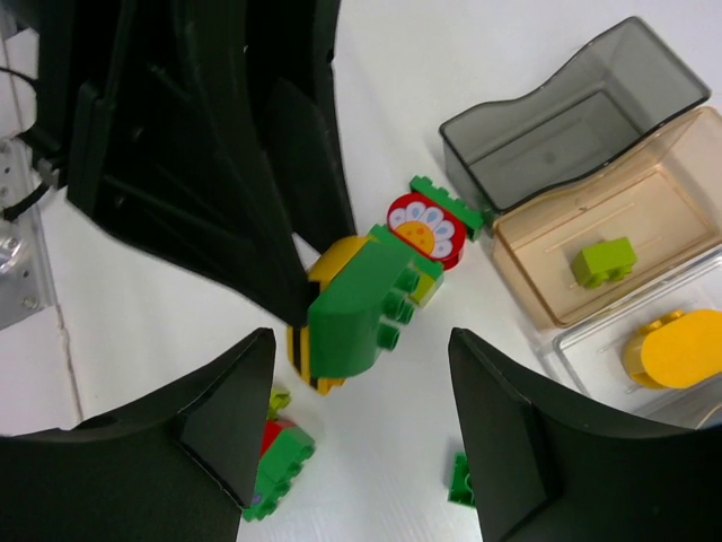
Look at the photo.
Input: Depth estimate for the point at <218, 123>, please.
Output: It's roughly 0.111 m from the lens.
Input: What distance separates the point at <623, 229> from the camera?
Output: Close to 0.335 m.
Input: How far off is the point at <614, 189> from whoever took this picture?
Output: That's 0.343 m.
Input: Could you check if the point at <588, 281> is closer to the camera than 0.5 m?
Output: yep
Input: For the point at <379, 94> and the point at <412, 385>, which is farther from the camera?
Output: The farther one is the point at <379, 94>.
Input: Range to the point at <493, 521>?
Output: 0.100 m or so.
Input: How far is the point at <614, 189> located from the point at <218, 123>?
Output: About 0.328 m.
